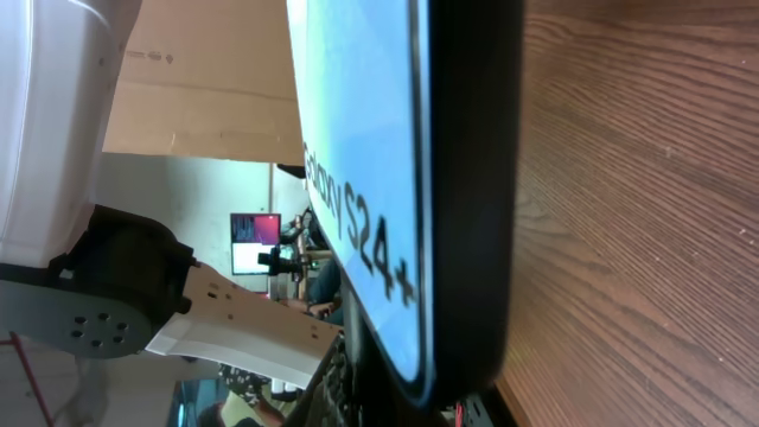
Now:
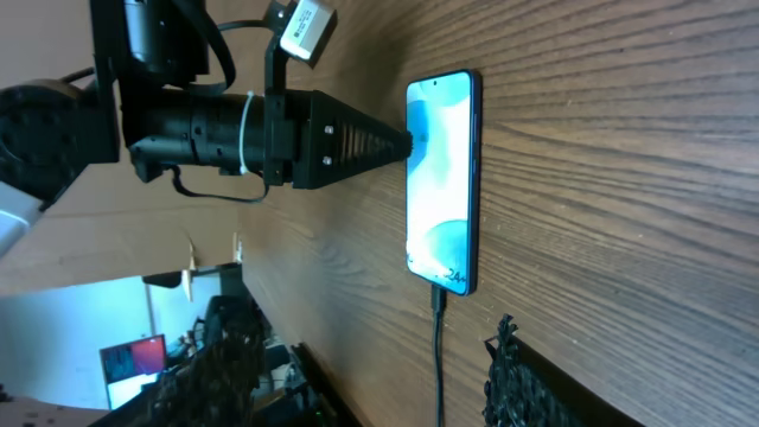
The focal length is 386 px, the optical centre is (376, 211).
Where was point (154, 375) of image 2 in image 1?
[269, 247]
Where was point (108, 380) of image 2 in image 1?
[233, 239]
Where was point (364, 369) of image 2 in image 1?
[524, 340]
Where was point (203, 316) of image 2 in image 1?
[312, 207]
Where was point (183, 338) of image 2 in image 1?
[294, 222]
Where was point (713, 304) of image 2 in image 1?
out of view
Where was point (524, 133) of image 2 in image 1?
out of view
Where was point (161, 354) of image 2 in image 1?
[276, 231]
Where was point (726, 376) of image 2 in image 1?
out of view
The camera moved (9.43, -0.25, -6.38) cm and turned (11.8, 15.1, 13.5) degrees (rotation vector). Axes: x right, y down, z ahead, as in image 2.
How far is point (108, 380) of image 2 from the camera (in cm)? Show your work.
Match in image 1: (233, 239)
Lens distortion: small
With the camera's turn undone = (233, 239) rotated by (-11.8, -15.1, -13.5) degrees = (115, 386)
Disparity in x = 115 − 108 = 7 px, too small to triangulate
Estimated depth ≈ 189.8 cm
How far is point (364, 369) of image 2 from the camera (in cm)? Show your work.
Match in image 1: (524, 340)
Lens distortion: small
With the camera's turn undone = (524, 340) rotated by (-11.8, -15.1, -13.5) degrees = (459, 394)
Disparity in x = 459 − 364 = 95 px
Pixels from centre = 459 − 376 = 83 px
Depth = (focal length × move right − pixels from centre × move ahead) ÷ disparity = (386 × 9.43 − 83 × (-6.38)) ÷ 95 = (3639.98 − (-529.54)) ÷ 95 = 4169.52 ÷ 95 = 43.9 cm
